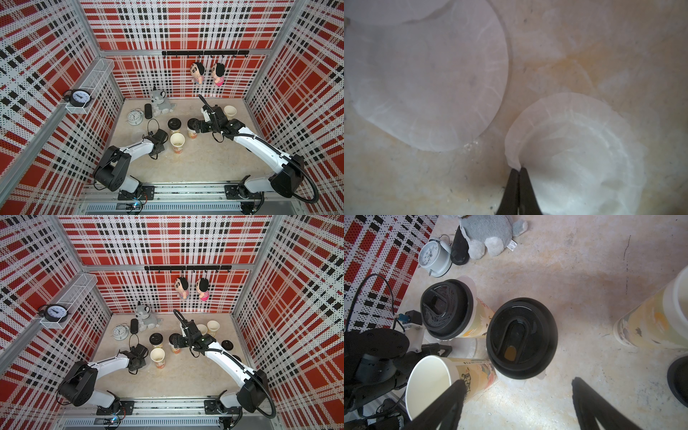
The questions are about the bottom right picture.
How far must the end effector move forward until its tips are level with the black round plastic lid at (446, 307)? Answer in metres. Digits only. 0.100
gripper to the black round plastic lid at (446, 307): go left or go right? left
